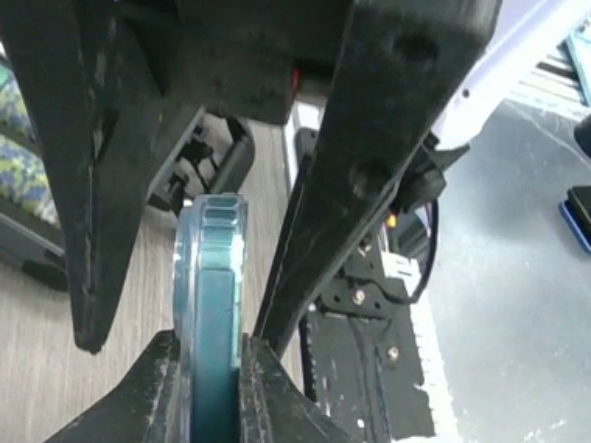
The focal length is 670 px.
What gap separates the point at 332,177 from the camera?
142 millimetres

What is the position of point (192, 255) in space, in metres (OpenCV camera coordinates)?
(-0.019, 0.006, 0.118)

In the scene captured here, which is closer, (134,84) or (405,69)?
(405,69)

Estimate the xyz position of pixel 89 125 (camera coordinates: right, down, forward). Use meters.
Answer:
(-0.045, -0.021, 0.142)

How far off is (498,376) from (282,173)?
0.876ft

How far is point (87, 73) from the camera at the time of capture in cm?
13.4

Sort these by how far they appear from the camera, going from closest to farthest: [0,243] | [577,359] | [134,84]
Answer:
1. [134,84]
2. [0,243]
3. [577,359]

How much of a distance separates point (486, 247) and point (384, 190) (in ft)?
1.945

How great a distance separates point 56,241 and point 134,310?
86 millimetres

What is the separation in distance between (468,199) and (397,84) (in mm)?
641

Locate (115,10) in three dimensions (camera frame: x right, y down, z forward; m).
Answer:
(-0.039, -0.046, 0.145)

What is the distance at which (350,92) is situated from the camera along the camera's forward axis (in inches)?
4.95

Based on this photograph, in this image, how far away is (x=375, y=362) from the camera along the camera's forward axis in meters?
0.557

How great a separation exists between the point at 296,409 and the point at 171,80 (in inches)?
4.49

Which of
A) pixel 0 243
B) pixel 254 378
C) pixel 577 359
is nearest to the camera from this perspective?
pixel 254 378

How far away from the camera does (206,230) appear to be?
0.121m

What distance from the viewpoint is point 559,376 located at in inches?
25.69

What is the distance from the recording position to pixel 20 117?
1.473 feet

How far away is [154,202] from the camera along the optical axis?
491 millimetres

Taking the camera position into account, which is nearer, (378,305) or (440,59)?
(440,59)

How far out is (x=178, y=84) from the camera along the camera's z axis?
185mm

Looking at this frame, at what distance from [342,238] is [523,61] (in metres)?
0.358

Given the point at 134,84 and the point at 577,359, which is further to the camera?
the point at 577,359
